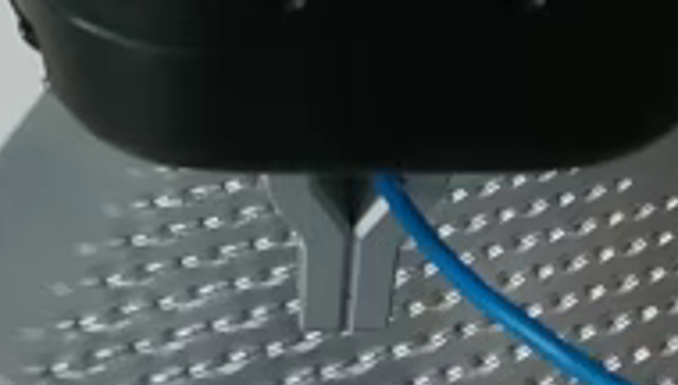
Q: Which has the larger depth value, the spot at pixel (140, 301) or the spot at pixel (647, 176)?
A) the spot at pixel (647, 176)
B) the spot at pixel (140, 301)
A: A
